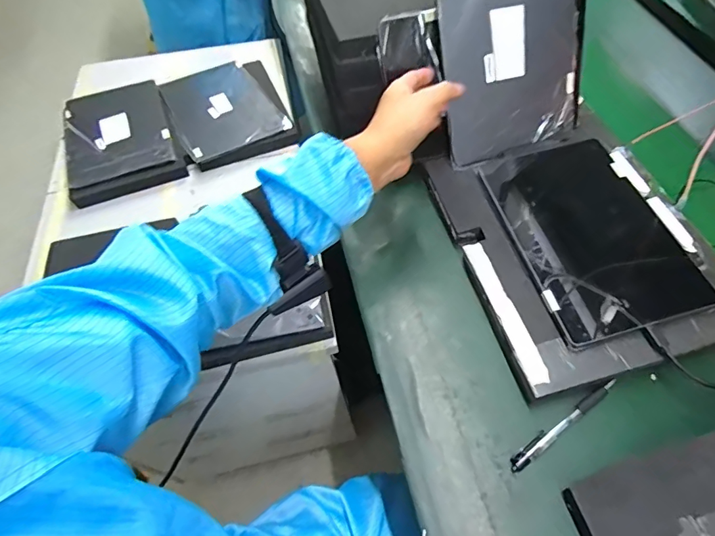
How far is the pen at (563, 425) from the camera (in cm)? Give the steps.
Opposite edges: (510, 469), (615, 379)
Actual span across the view ≈ 13.2 cm
Span in the image = √((615 − 510)² + (469 − 379)²) = 138 px
Focal length ≈ 440 px
Depth = focal length × actual span / span in the image = 440 × 13.2 / 138 = 42.1 cm
